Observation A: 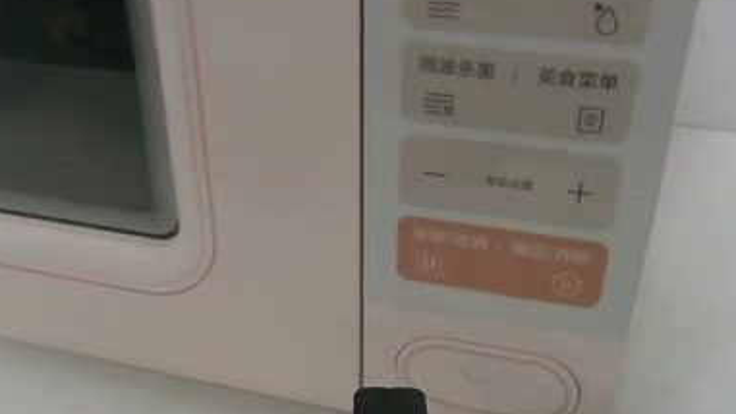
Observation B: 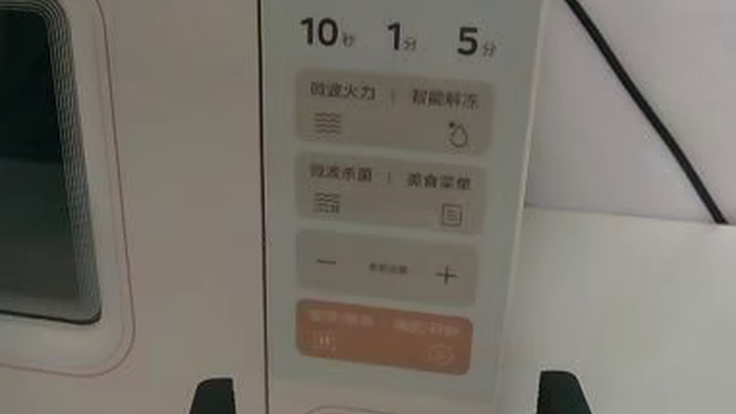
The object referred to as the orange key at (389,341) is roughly 5.8 centimeters long.
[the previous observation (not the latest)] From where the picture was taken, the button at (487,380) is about 23.6 centimeters away.
